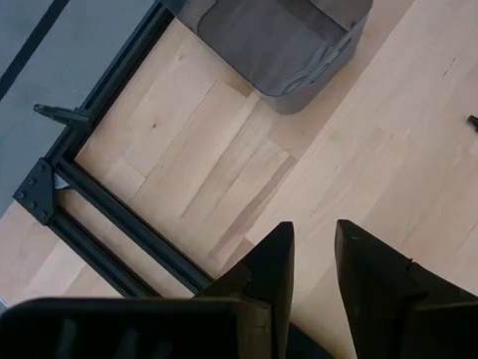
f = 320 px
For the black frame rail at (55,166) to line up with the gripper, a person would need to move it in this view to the right.
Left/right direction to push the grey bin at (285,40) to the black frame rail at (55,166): left.
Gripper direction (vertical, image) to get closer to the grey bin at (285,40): up.
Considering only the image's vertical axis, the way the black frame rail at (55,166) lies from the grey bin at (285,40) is down.
